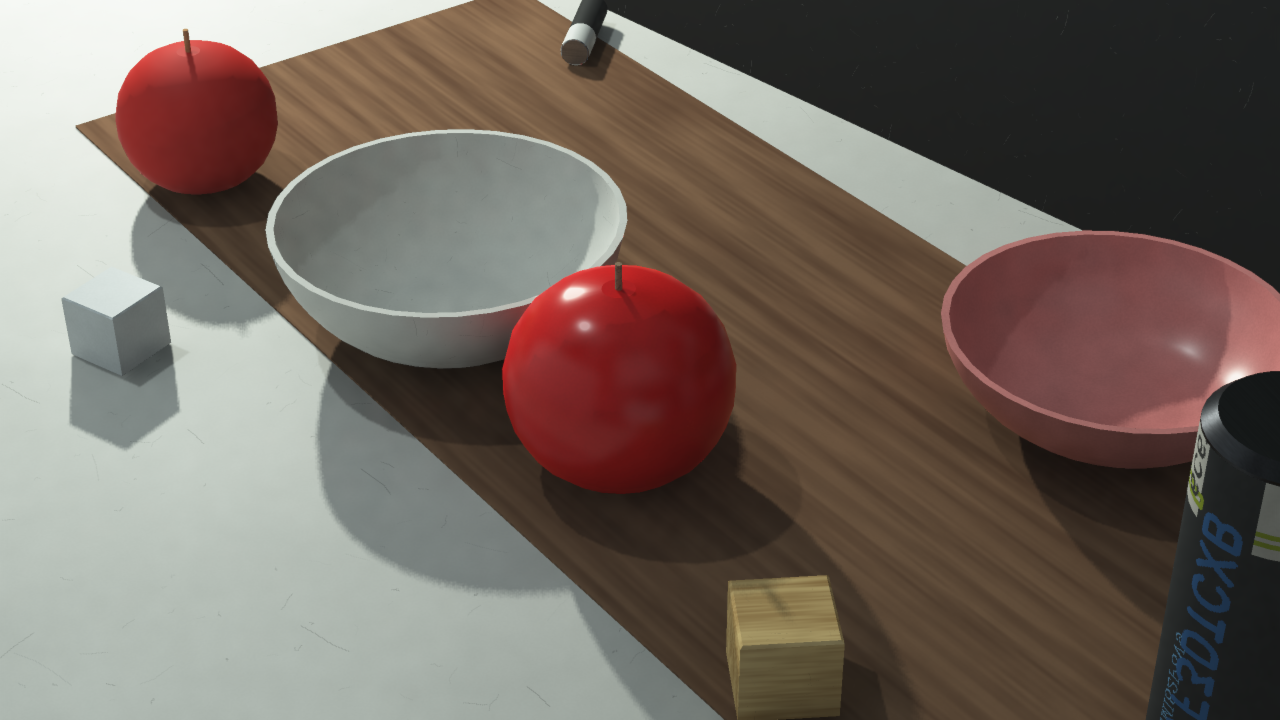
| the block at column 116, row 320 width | 4.4 cm |
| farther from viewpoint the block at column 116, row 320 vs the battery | The battery |
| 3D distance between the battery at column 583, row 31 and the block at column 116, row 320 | 31.9 cm |
